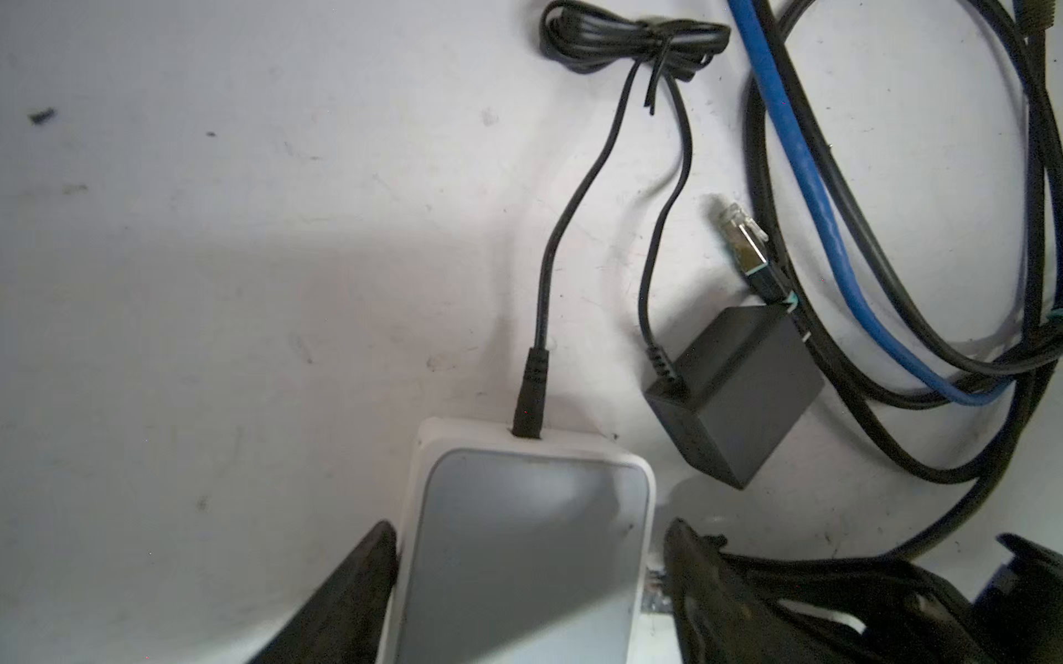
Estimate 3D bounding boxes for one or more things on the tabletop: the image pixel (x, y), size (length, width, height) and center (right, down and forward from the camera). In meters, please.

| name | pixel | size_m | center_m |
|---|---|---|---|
| black power adapter | [749, 376] | [0.050, 0.035, 0.025] | [0.067, 0.018, 0.131] |

